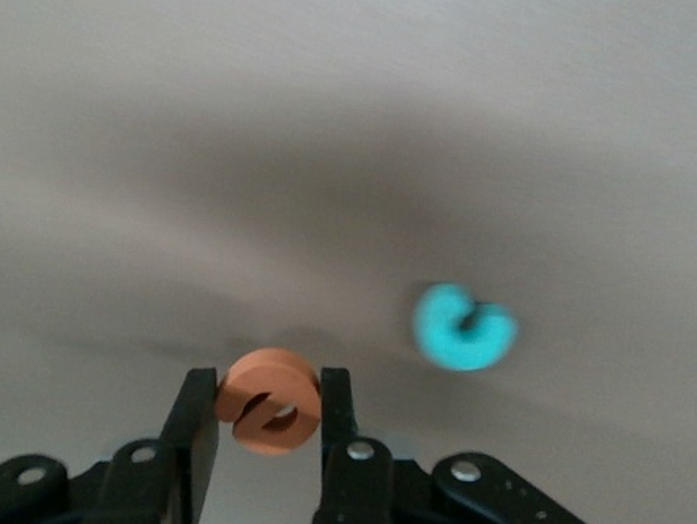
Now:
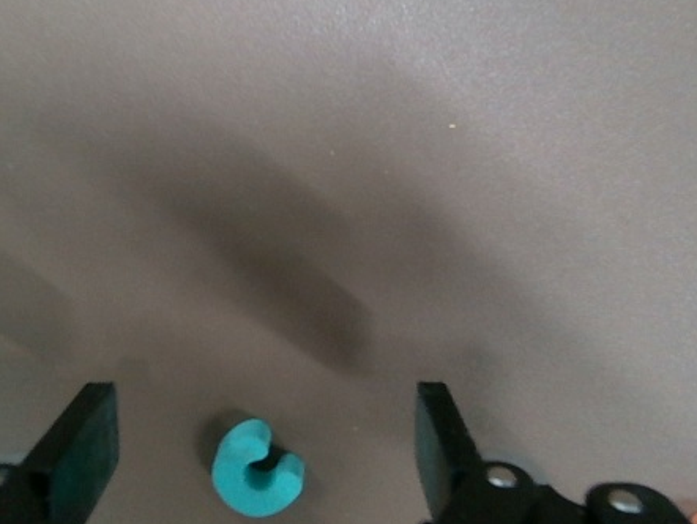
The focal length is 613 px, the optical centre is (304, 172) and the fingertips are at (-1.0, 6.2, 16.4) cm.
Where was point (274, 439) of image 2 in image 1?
[472, 295]
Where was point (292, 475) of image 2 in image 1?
[501, 319]
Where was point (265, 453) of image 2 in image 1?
[467, 309]
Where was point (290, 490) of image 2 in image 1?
[504, 333]
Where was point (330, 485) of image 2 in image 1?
[540, 320]
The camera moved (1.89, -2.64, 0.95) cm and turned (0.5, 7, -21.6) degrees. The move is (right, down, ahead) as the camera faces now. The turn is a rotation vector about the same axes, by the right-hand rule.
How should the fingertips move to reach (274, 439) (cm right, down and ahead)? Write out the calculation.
Same point in image 1: (472, 295)
Lens distortion: small
Corrected for the turn = (472, 295) rotated by (-0.5, -7, 21.6) degrees = (339, 336)
Parallax in y = 336 - 439 = -103 px
Pixels from centre = 336 - 172 = 164 px
Depth = (focal length × move down - pixels from centre × move ahead) / parallax = (613 × (-2.64) - 164 × 0.95) / (-103) = (-1618.32 - 155.8) / (-103) = -1774.12 / (-103) = 17.2 cm
Right of the camera = (x - centre x) × depth / focal length = (274 - 304) × 17.2 / 613 = -0.8 cm
Down from the camera = (y - centre y) × depth / focal length = (439 - 172) × 17.2 / 613 = 7.5 cm
Offset = (right, down, depth) - fingertips = (-0.8, 7.5, 17.2) - (-1.0, 6.2, 16.4) = (0.2, 1.3, 0.8) cm
Would closing now pinch that exact spot? maybe
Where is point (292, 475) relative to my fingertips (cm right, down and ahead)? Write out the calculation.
Same point in image 1: (501, 319)
Lens distortion: small
Corrected for the turn = (501, 319) rotated by (-0.5, -7, 21.6) degrees = (357, 368)
Parallax in y = 368 - 475 = -107 px
Pixels from centre = 368 - 172 = 196 px
Depth = (focal length × move down - pixels from centre × move ahead) / parallax = (613 × (-2.64) - 196 × 0.95) / (-107) = (-1618.32 - 186.2) / (-107) = -1804.52 / (-107) = 16.9 cm
Right of the camera = (x - centre x) × depth / focal length = (292 - 304) × 16.9 / 613 = -0.3 cm
Down from the camera = (y - centre y) × depth / focal length = (475 - 172) × 16.9 / 613 = 8.4 cm
Offset = (right, down, depth) - fingertips = (-0.3, 8.4, 16.9) - (-1.0, 6.2, 16.4) = (0.7, 2.2, 0.5) cm
Would closing now pinch that exact spot? no
